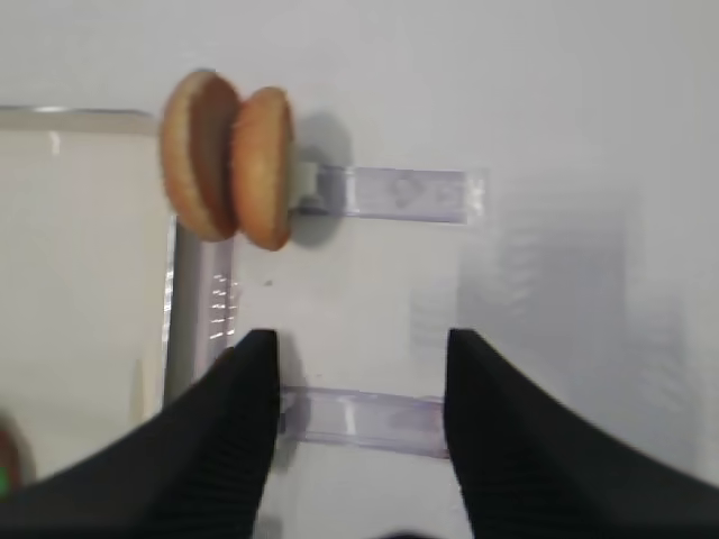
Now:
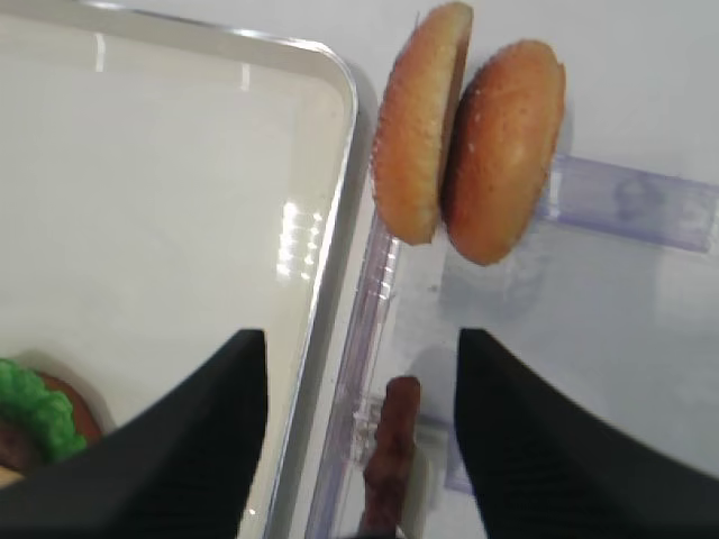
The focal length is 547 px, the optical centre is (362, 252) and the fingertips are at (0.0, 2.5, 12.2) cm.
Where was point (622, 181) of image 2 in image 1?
[395, 179]
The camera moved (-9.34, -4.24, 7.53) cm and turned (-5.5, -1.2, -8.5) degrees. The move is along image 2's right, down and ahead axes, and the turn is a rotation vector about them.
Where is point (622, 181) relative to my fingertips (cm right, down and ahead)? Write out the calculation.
Same point in image 1: (395, 179)
Lens distortion: small
Corrected for the turn = (395, 179) rotated by (5.5, 1.2, 8.5) degrees = (422, 131)
Shift in x = 422 − 622 = -200 px
Pixels from centre = 422 − 362 = 60 px
Depth = (focal length × move right − pixels from centre × move ahead) / shift = (547 × (-9.34) − 60 × 7.53) / (-200) = (-5108.98 − 451.8) / (-200) = -5560.78 / (-200) = 27.8 cm
Right of the camera = (x − centre x) × depth / focal length = (622 − 362) × 27.8 / 547 = 13.2 cm
Down from the camera = (y − centre y) × depth / focal length = (181 − 252) × 27.8 / 547 = -3.6 cm
Offset = (right, down, depth) − fingertips = (13.2, -3.6, 27.8) − (0.0, 2.5, 12.2) = (13.2, -6.1, 15.6) cm
Would the fingertips close on that exact spot? no
